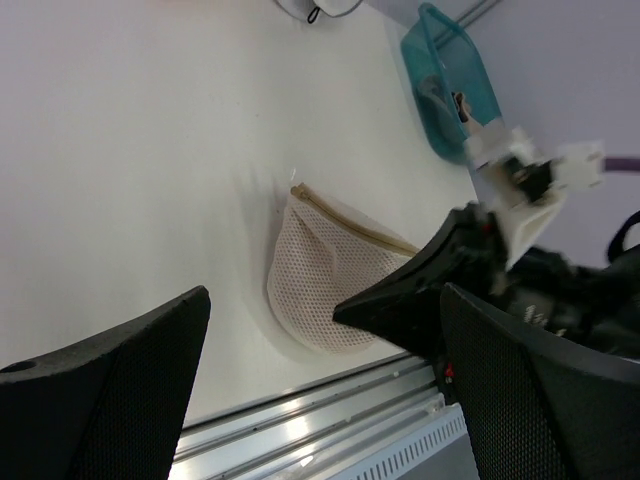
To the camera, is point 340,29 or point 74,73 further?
point 340,29

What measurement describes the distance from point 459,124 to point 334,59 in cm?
26.3

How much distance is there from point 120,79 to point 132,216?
153 mm

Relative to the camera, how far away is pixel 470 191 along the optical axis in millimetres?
864

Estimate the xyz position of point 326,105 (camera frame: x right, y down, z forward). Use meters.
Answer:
(0.001, -0.217, 0.621)

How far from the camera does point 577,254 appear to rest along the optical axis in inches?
31.54

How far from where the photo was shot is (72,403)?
0.226ft

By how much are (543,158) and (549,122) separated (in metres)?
0.779

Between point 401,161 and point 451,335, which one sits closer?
point 451,335

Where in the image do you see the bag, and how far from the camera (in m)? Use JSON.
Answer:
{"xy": [320, 275], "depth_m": 0.426}

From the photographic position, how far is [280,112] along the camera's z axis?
54.8 cm

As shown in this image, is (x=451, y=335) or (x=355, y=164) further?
(x=355, y=164)

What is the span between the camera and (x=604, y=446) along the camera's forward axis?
0.203 feet

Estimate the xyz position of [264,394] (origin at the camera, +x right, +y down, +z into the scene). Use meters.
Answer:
(-0.063, 0.158, 0.403)

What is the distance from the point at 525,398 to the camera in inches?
3.34

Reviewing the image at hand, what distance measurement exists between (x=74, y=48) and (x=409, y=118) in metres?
0.583

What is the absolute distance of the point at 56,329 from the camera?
0.307 m

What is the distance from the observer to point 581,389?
66 mm
